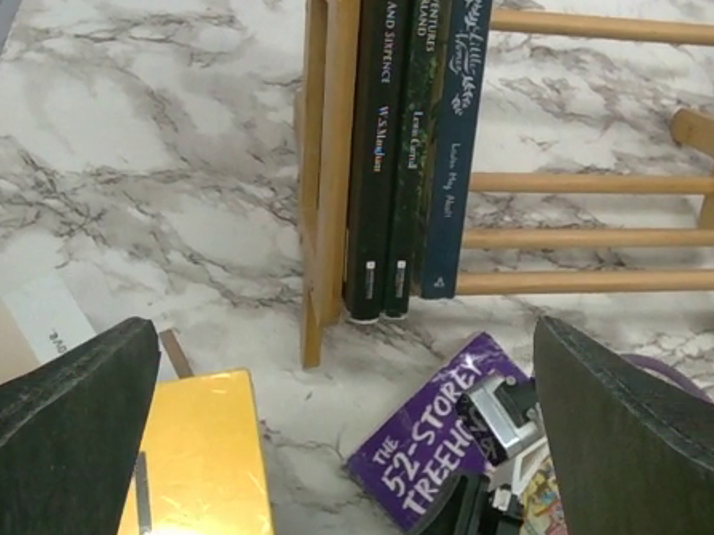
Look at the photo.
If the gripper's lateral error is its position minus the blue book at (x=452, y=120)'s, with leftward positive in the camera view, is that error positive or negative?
positive
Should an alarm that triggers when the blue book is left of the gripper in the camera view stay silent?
yes
